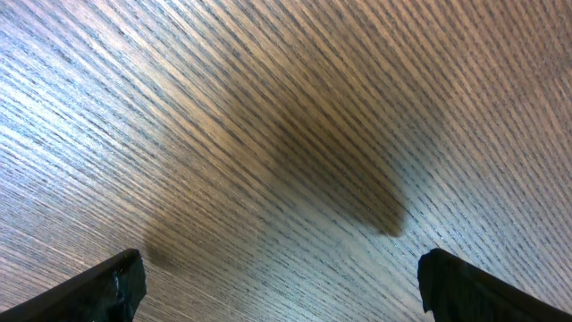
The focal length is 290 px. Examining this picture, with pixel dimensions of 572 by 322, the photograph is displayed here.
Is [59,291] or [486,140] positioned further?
[486,140]

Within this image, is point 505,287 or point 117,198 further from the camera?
point 117,198

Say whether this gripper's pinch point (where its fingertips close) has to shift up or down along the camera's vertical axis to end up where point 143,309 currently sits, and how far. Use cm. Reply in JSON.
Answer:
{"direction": "down", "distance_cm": 2.3}

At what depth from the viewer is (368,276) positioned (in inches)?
4.39

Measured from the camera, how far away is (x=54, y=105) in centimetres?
7.9

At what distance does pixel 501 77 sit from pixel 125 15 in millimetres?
105

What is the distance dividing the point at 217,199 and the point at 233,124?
25 millimetres

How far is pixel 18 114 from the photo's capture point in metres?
0.08

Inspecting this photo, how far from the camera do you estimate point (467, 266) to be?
0.256ft

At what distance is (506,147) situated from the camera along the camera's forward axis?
94 millimetres

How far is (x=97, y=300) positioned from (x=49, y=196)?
1.57 inches

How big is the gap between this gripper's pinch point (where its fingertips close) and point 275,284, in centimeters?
2.0

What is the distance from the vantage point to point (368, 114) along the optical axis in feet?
0.28

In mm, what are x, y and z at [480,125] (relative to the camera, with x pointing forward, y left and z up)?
(90, -60, 11)

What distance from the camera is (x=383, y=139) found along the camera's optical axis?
90 mm

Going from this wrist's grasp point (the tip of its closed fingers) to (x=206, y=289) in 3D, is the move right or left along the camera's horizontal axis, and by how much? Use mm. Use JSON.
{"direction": "left", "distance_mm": 29}

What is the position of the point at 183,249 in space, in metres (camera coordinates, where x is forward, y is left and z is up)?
(0.101, 0.036, -0.030)

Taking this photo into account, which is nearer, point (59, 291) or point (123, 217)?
point (59, 291)

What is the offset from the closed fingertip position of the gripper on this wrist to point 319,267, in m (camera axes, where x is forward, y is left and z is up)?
(0.013, -0.013, -0.006)

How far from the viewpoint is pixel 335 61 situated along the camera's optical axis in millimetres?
80

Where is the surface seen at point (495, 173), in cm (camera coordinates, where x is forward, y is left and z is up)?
(9.7, -7.0, -0.4)

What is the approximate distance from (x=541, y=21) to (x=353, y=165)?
0.06 m

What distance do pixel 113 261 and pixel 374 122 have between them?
85 mm

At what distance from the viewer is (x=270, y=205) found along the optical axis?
0.10m

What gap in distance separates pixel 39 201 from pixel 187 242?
0.05m
